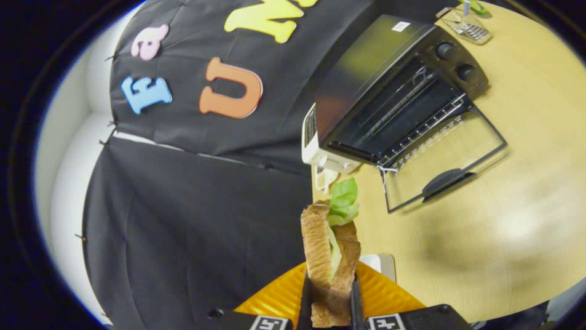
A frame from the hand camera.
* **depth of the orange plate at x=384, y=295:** 2.9 inches
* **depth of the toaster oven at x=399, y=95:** 11.3 inches
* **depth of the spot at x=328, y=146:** 15.9 inches
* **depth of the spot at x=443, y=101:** 10.9 inches
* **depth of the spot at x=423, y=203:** 13.1 inches
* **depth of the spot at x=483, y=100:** 9.4 inches
